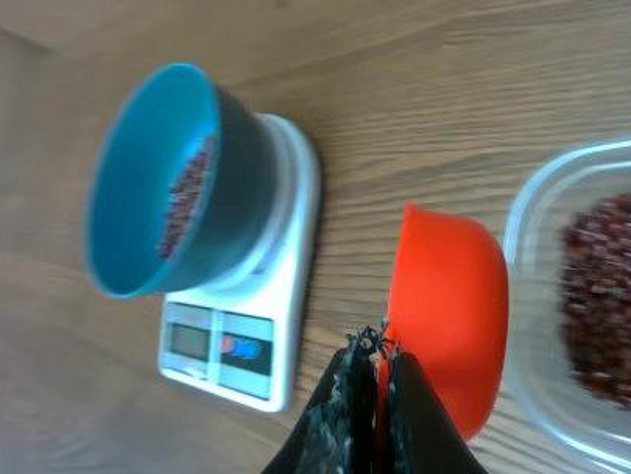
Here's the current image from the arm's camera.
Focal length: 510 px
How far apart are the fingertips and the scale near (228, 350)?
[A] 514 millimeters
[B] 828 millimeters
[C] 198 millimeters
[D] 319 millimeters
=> [D]
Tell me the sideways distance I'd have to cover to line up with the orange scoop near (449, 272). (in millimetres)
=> 14 millimeters right
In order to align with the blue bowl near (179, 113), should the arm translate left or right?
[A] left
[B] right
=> [A]
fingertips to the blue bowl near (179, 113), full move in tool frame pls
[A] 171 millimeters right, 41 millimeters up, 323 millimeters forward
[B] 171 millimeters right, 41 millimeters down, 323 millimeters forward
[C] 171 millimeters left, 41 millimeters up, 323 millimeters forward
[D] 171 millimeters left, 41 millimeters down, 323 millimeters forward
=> [D]
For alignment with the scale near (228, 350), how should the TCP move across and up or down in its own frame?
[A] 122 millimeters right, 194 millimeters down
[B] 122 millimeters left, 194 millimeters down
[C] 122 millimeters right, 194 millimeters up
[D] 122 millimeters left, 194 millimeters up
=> [B]
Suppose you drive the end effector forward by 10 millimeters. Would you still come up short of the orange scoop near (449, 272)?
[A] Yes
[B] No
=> [A]
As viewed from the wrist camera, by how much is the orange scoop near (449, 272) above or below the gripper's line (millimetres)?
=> 6 millimeters up
